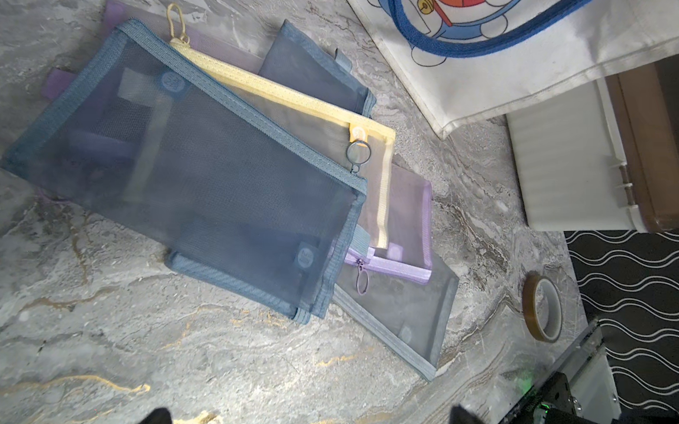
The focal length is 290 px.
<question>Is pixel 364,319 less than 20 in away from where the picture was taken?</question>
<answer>yep</answer>
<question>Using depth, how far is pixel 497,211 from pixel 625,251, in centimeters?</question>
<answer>~25.4 cm</answer>
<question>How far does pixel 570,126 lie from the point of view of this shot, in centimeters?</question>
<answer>~40.5 cm</answer>
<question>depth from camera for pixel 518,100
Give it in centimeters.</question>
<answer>~30.9 cm</answer>
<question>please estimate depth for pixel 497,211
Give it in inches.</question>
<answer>~18.2 in</answer>
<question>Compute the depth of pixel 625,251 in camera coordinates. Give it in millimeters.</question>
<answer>~534 mm</answer>
